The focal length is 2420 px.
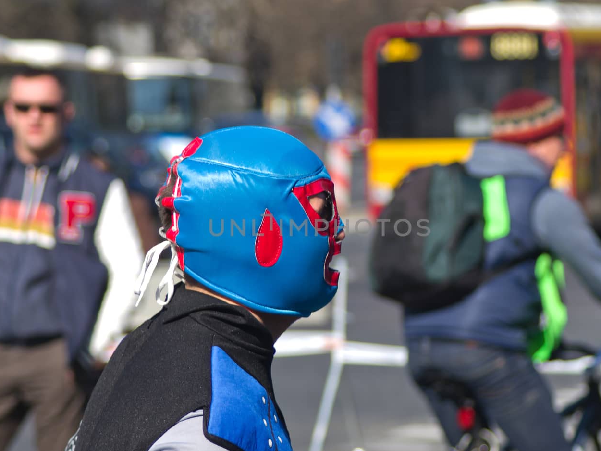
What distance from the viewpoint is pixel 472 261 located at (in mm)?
7383

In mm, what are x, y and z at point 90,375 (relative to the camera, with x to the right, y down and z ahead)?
(-680, 486, 7853)

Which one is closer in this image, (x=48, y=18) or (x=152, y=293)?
(x=152, y=293)

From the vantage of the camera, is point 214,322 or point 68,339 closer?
point 214,322

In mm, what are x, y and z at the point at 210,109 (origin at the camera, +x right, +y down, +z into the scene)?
(-2339, -3004, 62800)

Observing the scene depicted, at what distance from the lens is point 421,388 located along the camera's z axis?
8.01 meters

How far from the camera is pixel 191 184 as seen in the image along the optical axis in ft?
11.6

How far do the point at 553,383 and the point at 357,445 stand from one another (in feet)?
13.7

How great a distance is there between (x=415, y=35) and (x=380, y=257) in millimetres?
25389

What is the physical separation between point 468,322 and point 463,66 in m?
25.1

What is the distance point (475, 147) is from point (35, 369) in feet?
5.25

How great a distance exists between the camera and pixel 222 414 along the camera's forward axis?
10.8ft

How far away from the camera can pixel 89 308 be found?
25.6 ft

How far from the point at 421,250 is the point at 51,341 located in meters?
1.28

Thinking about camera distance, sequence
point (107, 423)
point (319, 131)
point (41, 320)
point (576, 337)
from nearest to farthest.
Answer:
point (107, 423), point (41, 320), point (576, 337), point (319, 131)

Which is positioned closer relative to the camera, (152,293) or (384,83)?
(152,293)

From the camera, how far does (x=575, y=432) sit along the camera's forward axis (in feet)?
27.4

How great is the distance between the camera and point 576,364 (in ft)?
49.9

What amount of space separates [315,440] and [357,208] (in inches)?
1378

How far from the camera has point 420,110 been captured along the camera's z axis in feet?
107

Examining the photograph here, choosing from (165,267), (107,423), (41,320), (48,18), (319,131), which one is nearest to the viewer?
(107,423)

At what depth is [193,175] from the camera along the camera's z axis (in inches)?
140

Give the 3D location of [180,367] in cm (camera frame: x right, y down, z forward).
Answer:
(-17, 20, 344)
